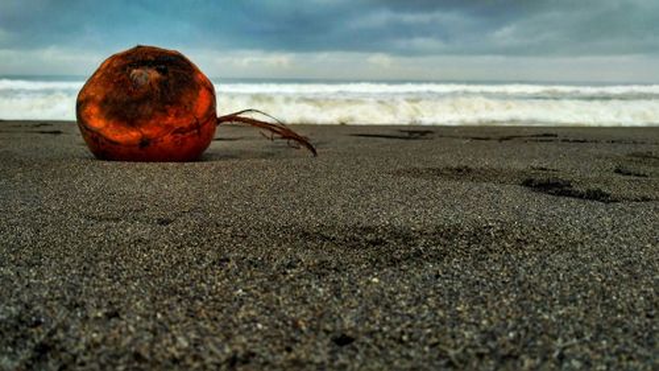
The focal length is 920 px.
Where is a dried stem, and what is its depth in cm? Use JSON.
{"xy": [268, 127], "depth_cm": 134.2}
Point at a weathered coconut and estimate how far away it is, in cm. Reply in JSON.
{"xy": [153, 110], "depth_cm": 120.8}
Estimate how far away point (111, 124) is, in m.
1.221
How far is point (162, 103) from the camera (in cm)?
121.1
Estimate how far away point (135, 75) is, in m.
1.219
